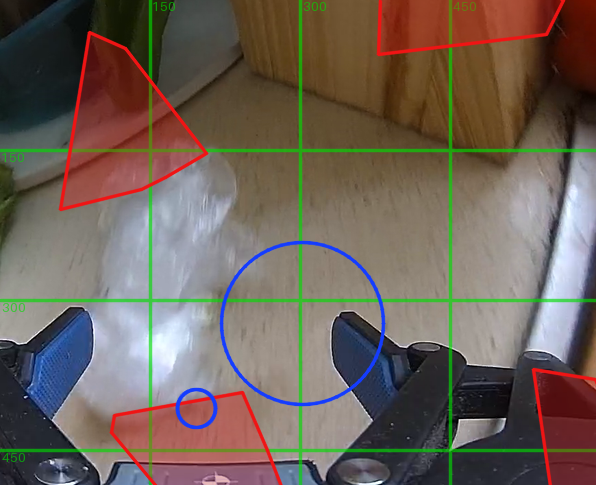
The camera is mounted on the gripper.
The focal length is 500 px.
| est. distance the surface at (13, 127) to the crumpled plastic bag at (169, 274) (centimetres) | 19.9 |
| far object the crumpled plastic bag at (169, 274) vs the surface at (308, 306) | surface at (308, 306) |
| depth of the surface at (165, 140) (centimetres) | 27.6 |
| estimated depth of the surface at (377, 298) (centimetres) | 19.9 |
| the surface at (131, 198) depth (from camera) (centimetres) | 18.7 |
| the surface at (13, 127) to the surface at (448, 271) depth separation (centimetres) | 9.4 |
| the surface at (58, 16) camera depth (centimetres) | 21.6 |
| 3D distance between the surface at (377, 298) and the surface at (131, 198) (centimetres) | 10.1 |
